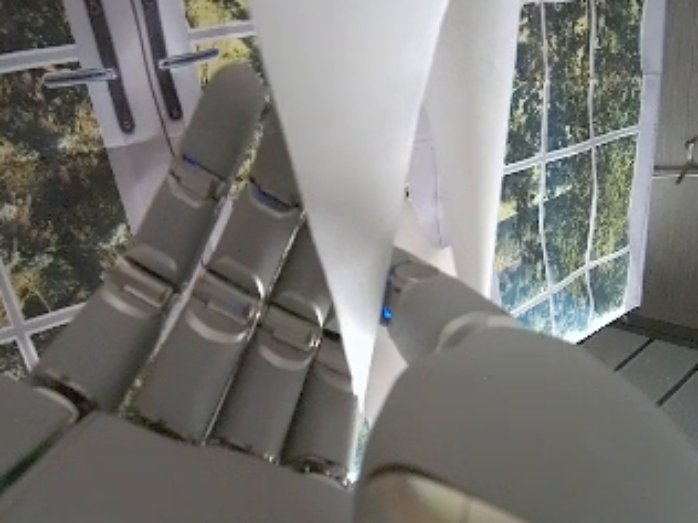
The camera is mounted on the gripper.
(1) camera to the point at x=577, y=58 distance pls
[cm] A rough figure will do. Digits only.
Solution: 82
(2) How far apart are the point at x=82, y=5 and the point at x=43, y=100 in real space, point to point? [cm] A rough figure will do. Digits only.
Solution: 8
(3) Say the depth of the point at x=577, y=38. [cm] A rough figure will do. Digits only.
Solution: 82
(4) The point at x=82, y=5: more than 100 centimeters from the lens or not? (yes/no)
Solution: no
